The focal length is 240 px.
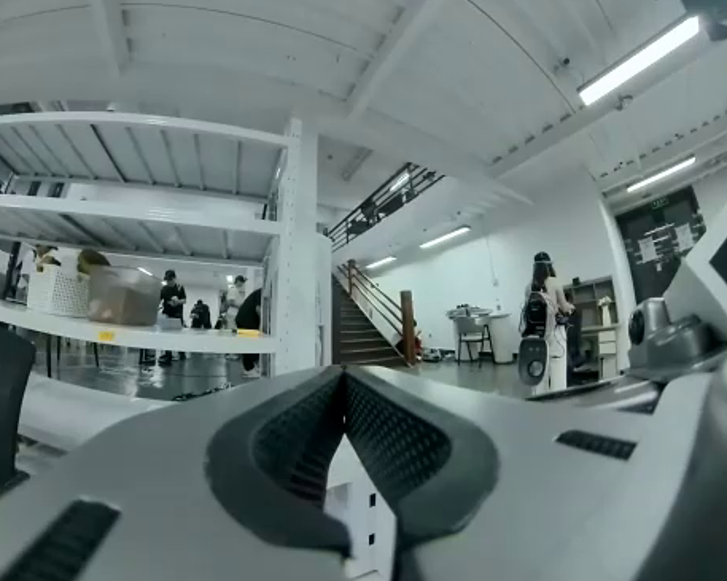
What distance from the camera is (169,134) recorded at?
0.696 metres

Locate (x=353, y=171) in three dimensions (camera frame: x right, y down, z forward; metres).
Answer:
(-0.150, -2.192, 4.062)

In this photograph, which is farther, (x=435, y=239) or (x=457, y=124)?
(x=435, y=239)

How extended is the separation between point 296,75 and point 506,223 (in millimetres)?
3585

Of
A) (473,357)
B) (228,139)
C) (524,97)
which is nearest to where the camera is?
(228,139)

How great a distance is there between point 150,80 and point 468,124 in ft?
9.266

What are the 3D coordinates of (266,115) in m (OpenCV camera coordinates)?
(-0.750, -1.364, 1.479)

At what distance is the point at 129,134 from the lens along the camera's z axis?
0.619m

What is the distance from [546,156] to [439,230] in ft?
7.578

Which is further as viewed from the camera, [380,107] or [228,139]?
[380,107]

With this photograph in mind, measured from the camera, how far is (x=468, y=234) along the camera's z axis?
407.1 cm

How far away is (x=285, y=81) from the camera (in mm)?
1399

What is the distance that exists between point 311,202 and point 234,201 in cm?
48.8

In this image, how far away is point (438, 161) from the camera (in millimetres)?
2180

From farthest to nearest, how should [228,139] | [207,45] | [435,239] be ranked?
[435,239] → [207,45] → [228,139]

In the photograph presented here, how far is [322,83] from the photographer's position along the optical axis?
1.455 m

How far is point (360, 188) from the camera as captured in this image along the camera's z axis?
468.4cm

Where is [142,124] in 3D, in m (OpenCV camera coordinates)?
(-0.881, -0.634, 0.581)

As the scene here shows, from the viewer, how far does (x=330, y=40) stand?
3.578 ft

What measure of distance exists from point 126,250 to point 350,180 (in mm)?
4086

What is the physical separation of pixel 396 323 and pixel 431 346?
861 millimetres

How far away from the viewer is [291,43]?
107.8 centimetres

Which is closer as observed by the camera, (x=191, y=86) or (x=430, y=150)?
(x=191, y=86)
